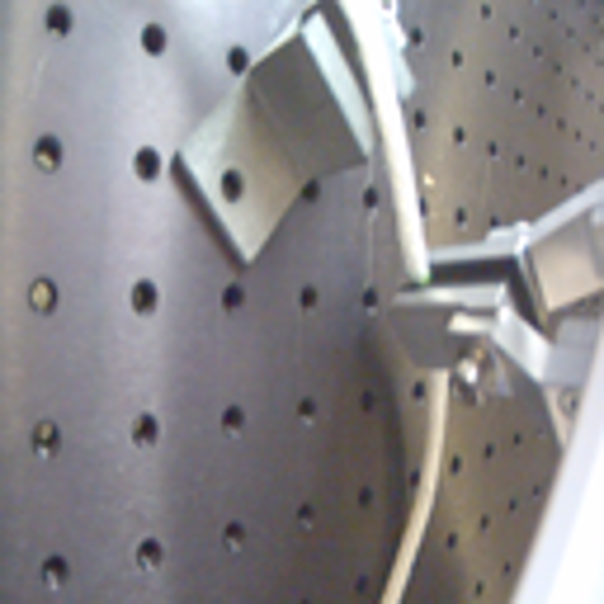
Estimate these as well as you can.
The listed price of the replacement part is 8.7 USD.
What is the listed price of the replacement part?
8.7 USD
Work out how far the grey fixture at column 271, row 129 is from the spot at column 578, row 153. (in centimeters) Digits only.
21.7
Let me know the depth of the grey fixture at column 271, row 129. (in centimeters) Digits only.
13.7
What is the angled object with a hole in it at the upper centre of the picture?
A bent grey metal bracket
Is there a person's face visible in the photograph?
No, there is no person's face visible in the photograph.
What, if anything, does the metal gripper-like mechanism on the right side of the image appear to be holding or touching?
It appears to be touching a thin, pale cable.
How far is the spot at column 309, row 191 from where the picture was taken? (in centimeters) Digits only.
15.3
